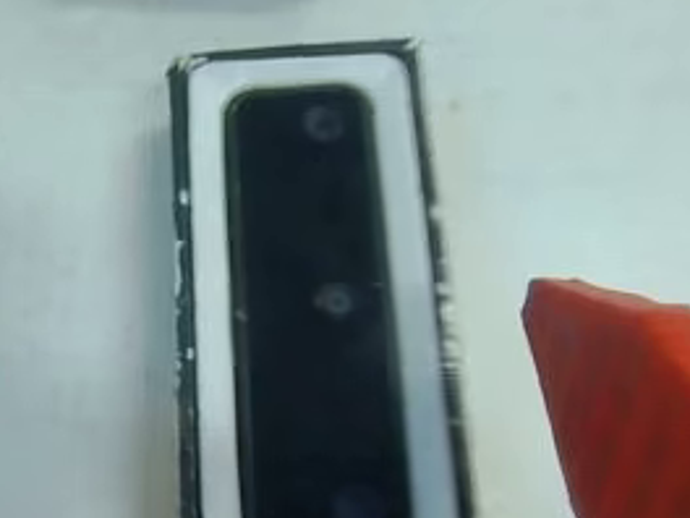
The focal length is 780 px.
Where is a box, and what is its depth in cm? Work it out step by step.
Pixel: (199, 338)
Opposite edges: (180, 332), (445, 309)
Size in the image = sqrt((445 - 180)^2 + (332 - 309)^2) = 266 px
True size: about 4.6 cm
Depth = focal length * true size / size in the image = 780 * 4.6 / 266 = 13.5 cm
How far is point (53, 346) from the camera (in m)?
0.156
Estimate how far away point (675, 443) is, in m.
0.086
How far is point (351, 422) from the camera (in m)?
0.132
